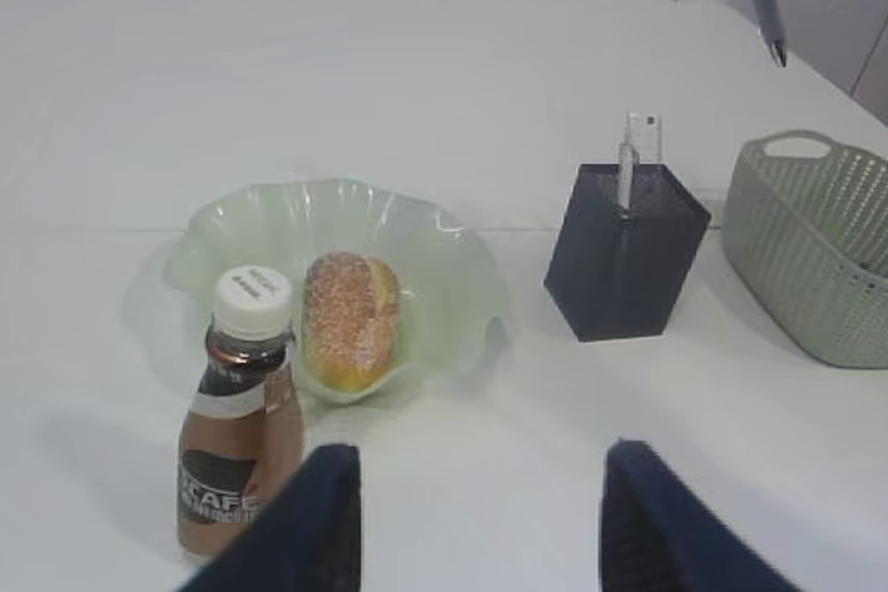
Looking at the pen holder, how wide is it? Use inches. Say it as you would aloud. four inches
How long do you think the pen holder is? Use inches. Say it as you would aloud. five inches
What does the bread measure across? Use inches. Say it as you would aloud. two inches
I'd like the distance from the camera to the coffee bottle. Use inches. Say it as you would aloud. sixteen inches
